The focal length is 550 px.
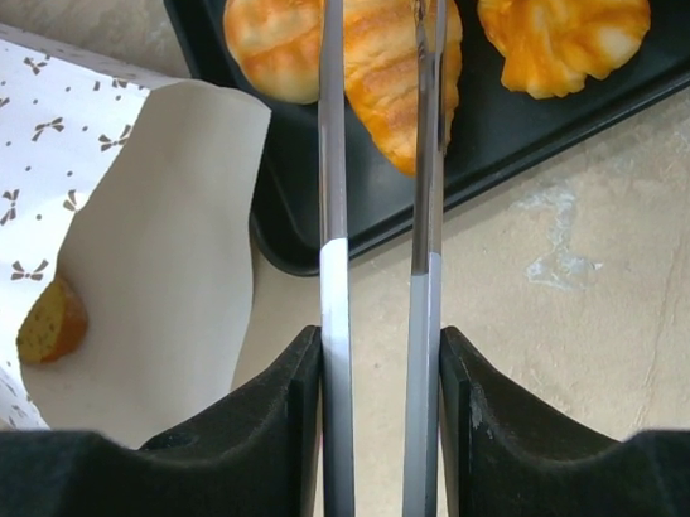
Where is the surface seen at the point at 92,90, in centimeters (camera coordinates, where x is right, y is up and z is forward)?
(-11.6, 7.8, 26.3)

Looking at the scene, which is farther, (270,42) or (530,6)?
(270,42)

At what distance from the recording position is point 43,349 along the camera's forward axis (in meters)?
0.426

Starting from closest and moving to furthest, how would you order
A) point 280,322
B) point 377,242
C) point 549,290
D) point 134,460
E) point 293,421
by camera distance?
point 134,460 → point 293,421 → point 549,290 → point 377,242 → point 280,322

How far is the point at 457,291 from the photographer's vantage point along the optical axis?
0.297m

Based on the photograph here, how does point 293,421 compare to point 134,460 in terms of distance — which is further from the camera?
point 293,421

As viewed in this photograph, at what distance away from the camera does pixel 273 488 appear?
7.5 cm

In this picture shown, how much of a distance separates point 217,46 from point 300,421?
1.071ft

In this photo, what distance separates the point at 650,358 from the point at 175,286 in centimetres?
30.3

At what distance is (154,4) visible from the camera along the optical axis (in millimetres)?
400

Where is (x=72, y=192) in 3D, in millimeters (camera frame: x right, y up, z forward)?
(-117, 28, 246)

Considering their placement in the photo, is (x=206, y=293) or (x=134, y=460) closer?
(x=134, y=460)

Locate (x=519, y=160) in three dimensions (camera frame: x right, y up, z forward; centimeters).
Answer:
(8.3, 4.7, 25.6)

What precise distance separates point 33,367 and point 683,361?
0.464 metres

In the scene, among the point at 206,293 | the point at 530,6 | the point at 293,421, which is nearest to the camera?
the point at 293,421

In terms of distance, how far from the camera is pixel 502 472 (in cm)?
6.0

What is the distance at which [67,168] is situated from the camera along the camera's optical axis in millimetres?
252

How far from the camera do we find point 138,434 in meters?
0.414

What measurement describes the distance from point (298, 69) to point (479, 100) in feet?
0.326

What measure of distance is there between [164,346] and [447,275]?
8.58 inches

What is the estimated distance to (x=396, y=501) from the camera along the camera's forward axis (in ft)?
1.034

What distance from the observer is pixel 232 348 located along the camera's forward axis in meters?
0.371

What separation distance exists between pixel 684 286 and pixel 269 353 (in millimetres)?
243
